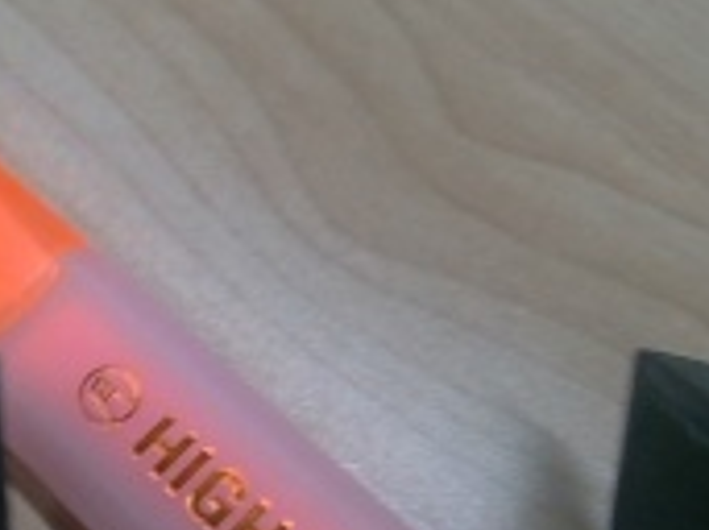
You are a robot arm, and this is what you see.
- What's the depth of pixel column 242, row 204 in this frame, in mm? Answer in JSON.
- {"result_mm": 127}
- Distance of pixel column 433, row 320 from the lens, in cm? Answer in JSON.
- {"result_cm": 12.3}
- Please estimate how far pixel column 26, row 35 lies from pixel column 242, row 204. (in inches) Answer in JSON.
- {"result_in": 1.7}
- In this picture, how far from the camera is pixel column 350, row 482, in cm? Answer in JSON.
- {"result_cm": 10.0}
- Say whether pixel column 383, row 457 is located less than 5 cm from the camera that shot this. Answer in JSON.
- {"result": false}
